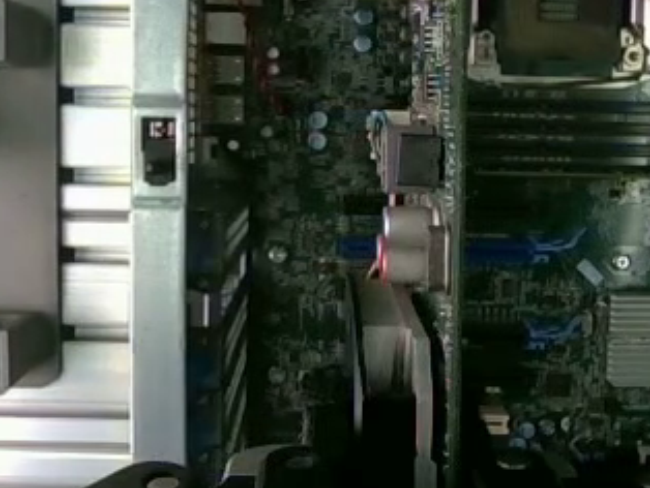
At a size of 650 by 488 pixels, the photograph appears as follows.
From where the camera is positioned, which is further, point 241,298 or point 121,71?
point 121,71

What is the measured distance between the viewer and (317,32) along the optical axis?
376mm

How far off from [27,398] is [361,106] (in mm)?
224

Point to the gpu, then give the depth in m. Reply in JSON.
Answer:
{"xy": [425, 342], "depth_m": 0.129}

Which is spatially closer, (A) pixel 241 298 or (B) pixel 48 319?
(A) pixel 241 298

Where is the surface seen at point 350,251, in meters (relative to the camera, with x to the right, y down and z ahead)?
(0.012, 0.003, 0.388)

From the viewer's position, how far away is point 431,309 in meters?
0.139

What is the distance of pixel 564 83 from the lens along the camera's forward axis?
378 millimetres

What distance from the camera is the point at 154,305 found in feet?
0.798

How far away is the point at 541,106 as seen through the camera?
379mm

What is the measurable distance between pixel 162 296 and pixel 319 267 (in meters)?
0.157

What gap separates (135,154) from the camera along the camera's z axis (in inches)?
9.32

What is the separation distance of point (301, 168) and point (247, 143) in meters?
0.028

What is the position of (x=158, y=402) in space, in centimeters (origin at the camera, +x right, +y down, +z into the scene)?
(-4.9, 4.6, 24.8)

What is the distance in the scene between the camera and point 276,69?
0.368 m

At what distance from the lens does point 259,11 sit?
373 millimetres

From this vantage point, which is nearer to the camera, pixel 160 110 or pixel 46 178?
pixel 160 110

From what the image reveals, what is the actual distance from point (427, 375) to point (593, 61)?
293 millimetres
